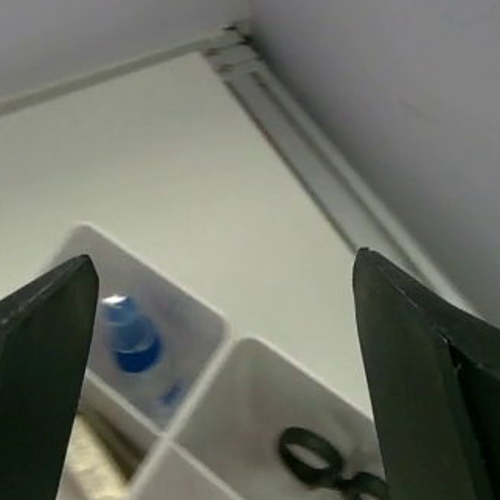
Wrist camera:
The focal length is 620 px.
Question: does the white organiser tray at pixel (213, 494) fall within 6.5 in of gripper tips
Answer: Yep.

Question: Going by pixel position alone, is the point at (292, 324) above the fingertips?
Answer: Nope.

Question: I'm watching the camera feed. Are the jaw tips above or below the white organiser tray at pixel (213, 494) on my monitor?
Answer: Above.

